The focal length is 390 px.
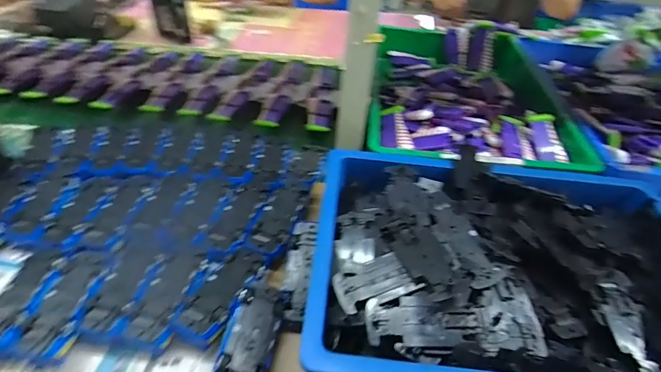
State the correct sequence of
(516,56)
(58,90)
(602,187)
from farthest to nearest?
1. (516,56)
2. (58,90)
3. (602,187)

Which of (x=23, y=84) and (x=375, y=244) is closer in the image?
(x=375, y=244)

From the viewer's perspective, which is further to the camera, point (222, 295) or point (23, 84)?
point (23, 84)

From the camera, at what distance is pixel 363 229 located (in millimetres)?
446

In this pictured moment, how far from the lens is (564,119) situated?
27.51 inches

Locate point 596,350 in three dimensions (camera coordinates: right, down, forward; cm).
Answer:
(30.0, 18.6, 44.1)

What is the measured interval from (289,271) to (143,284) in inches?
6.71

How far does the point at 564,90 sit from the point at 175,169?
2.681 ft

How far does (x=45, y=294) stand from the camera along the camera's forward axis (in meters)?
0.448

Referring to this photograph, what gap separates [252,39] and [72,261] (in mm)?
830

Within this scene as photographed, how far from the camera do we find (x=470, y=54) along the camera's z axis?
101.9 centimetres

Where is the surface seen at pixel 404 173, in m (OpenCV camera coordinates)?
(0.098, -0.017, 0.518)

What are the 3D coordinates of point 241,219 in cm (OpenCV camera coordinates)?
(-12.5, 4.6, 54.9)

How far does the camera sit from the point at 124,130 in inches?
27.04

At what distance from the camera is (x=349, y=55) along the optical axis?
55.2 centimetres

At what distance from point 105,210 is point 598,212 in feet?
2.263

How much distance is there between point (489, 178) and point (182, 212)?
1.403ft

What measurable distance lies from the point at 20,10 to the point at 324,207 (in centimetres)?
138.4

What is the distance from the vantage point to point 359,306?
39.5 cm

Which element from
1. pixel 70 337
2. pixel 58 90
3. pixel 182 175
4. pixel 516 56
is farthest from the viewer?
pixel 516 56

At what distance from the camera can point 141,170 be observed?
0.620 m

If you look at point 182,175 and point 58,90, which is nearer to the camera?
point 182,175

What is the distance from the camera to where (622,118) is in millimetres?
752
